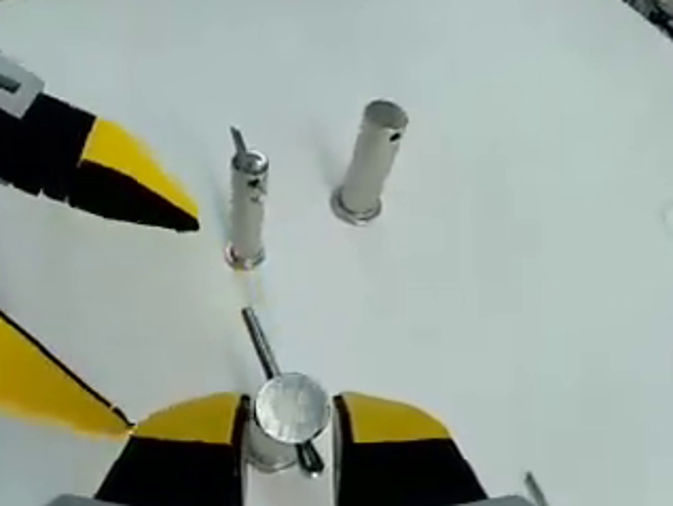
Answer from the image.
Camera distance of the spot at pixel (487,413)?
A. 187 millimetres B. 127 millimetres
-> A. 187 millimetres
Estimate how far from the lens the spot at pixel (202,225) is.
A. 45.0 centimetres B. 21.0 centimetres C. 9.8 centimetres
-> B. 21.0 centimetres
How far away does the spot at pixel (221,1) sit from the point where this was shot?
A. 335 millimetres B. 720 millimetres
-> A. 335 millimetres
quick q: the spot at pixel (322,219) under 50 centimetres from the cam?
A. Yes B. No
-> A. Yes
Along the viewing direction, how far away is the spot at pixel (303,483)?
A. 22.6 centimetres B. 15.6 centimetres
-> B. 15.6 centimetres
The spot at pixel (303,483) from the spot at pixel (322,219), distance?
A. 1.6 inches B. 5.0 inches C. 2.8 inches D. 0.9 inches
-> B. 5.0 inches
